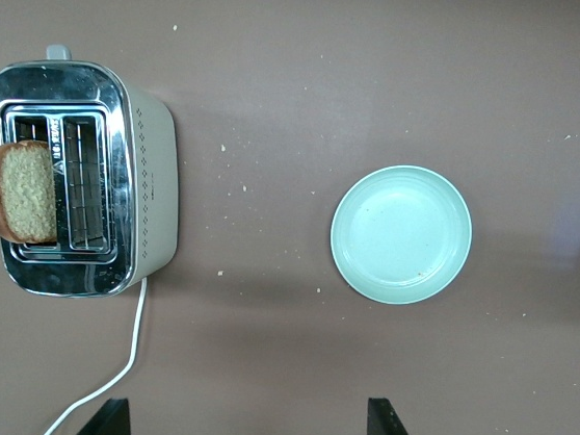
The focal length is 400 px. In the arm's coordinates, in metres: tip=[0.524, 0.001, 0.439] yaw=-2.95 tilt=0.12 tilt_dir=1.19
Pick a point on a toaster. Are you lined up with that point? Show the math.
Toaster: at (109, 134)
Spot straight below the gripper: (288, 239)
Error right in the picture ≈ -0.174 m
Error up in the picture ≈ 0.138 m
Picture right, in the arm's axes = (cos(yaw), sin(yaw)) = (cos(-2.95), sin(-2.95)) = (-0.982, -0.190)
Picture up, in the arm's axes = (-sin(yaw), cos(yaw)) = (0.190, -0.982)
Move = error right · picture right + error up · picture up = -0.174 · (-0.982, -0.190) + 0.138 · (0.190, -0.982) = (0.197, -0.102) m
Goal = tip + move = (0.524, 0.001) + (0.197, -0.102) = (0.721, -0.101) m
Length of the move = √(0.197² + (-0.102)²) = 0.222 m
Lined up (within 0.02 m)? 0.222 ≥ 0.02, so no
